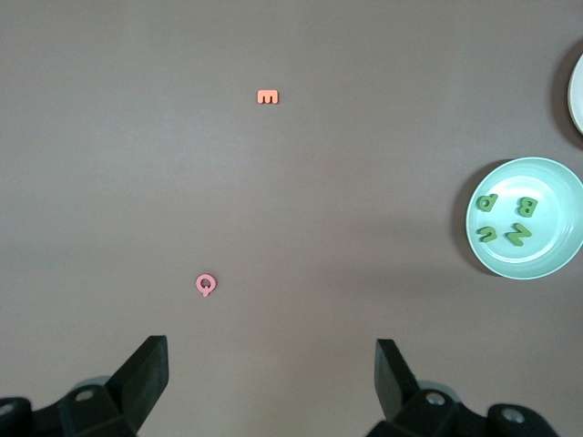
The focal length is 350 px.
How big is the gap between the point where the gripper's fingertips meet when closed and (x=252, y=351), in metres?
0.49

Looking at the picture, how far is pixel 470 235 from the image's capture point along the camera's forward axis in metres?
0.57

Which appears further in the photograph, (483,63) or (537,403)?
(537,403)

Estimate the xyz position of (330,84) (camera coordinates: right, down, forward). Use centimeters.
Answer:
(5.8, -22.3, 56.7)

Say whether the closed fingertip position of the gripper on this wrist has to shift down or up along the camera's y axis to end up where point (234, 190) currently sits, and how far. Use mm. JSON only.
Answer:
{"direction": "up", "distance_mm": 115}

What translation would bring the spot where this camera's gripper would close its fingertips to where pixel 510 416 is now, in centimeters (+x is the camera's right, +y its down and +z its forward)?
(6.9, -1.0, -7.0)

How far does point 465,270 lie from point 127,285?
0.58m

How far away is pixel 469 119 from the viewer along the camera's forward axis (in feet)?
1.88

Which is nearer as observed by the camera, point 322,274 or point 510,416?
point 510,416

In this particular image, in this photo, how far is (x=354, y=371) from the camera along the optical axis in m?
0.62

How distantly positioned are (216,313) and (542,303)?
56.6 centimetres

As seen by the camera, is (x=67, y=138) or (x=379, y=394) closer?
(x=379, y=394)

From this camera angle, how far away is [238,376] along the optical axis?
2.060ft

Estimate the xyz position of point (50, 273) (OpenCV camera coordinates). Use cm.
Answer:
(-42.4, 8.9, 60.9)

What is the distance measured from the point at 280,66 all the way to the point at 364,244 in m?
0.32

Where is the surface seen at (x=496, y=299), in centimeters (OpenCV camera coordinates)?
(34.9, 13.3, 60.6)

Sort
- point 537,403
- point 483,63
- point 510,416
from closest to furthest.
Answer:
point 510,416
point 483,63
point 537,403

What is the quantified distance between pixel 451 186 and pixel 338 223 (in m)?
0.20

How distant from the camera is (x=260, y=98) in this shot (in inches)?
22.31

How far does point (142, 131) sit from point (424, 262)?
521 millimetres

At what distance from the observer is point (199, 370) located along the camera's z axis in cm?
62.8

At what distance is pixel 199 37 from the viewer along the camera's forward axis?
1.839ft

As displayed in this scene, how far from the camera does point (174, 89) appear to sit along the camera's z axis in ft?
1.87

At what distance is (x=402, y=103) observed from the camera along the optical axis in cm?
57.0

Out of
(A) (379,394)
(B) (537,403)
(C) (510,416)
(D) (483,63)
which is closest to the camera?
(C) (510,416)

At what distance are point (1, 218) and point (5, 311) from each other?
6.57 inches

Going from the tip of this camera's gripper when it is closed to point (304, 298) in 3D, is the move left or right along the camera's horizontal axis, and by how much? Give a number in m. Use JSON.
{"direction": "right", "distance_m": 0.028}
